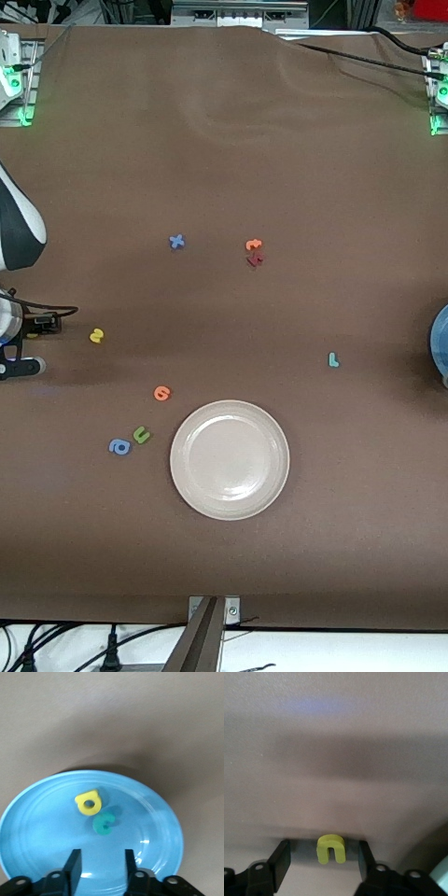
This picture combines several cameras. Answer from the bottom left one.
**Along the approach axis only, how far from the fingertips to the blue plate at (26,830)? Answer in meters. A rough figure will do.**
0.04

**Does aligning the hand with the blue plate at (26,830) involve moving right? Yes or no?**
No

